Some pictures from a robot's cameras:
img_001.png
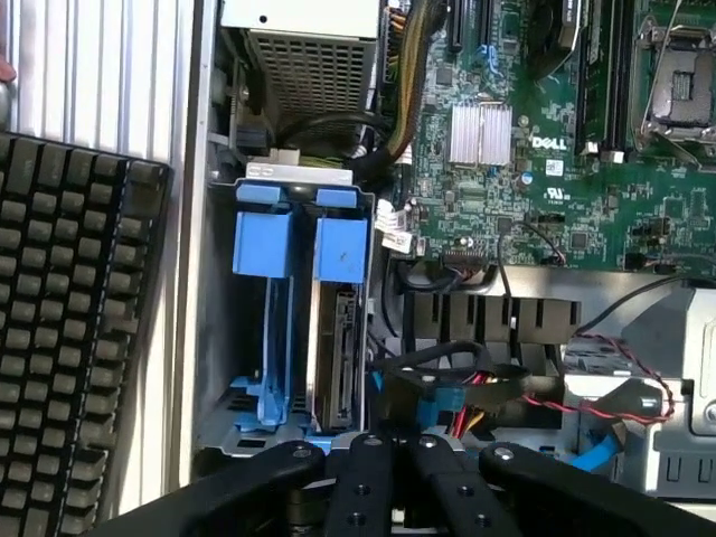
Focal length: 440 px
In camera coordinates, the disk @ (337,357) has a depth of 19 cm.
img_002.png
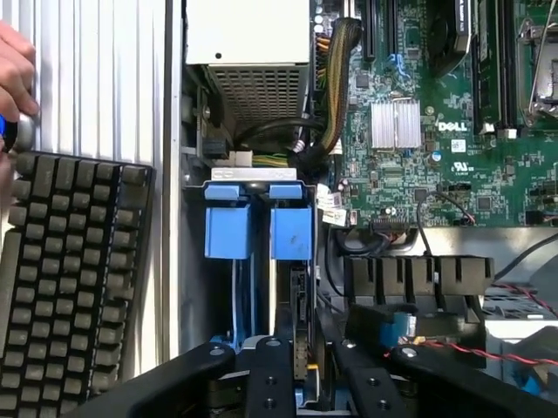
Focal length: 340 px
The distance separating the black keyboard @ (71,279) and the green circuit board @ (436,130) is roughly 36 cm.
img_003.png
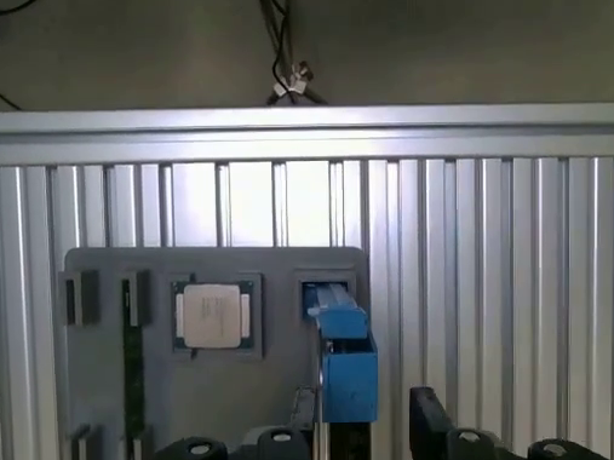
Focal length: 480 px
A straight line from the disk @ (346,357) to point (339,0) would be 114 cm long.
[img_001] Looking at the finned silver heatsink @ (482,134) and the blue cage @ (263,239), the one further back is the finned silver heatsink.
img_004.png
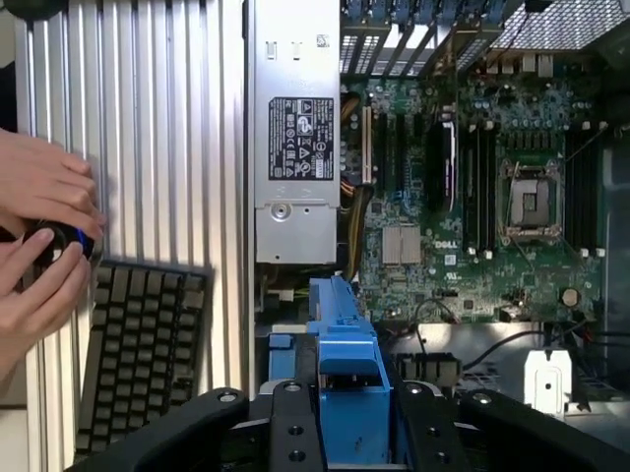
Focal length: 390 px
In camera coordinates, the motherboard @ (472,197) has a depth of 44 cm.
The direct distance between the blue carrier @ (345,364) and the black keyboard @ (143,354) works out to 39 cm.
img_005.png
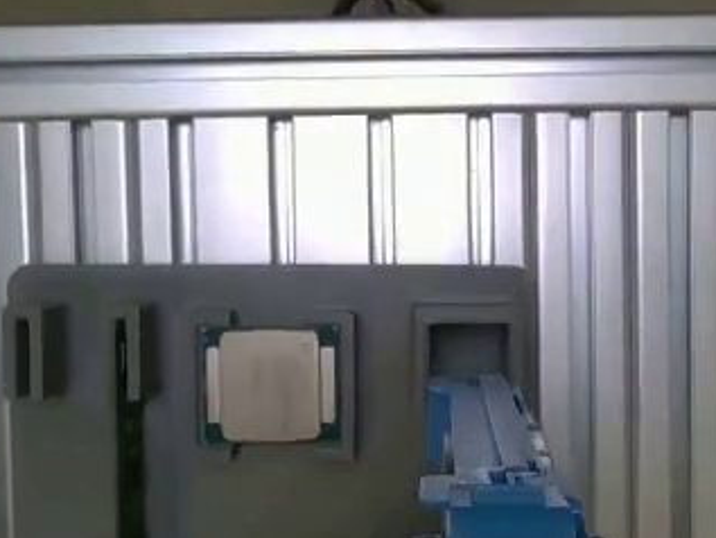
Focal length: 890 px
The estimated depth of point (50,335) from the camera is 34 cm.
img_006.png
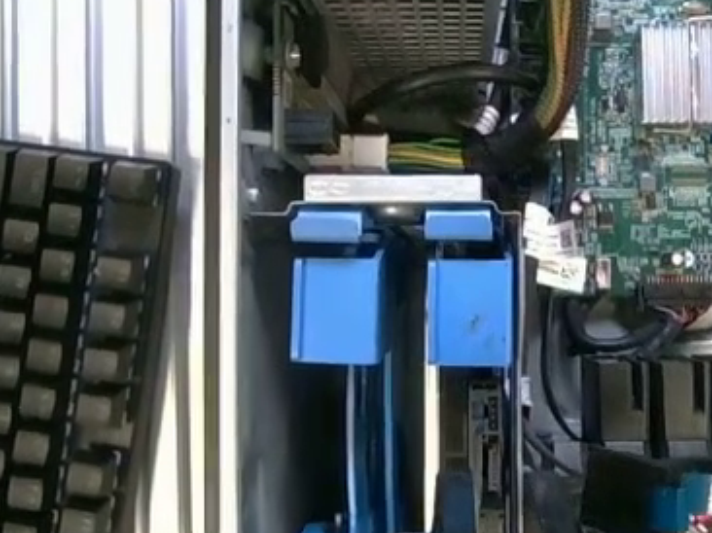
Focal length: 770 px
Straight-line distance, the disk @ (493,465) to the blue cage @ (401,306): 5 cm.
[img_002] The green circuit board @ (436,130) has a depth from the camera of 32 cm.
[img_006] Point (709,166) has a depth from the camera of 31 cm.
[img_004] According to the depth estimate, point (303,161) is 30 cm from the camera.
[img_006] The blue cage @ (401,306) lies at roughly 22 cm from the camera.
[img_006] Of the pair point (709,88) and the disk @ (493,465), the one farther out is point (709,88).
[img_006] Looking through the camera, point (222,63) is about 19 cm away.
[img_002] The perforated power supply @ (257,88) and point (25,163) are 25 cm apart.
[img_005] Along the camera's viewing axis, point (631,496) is 35 cm out.
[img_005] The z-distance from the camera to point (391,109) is 35 cm.
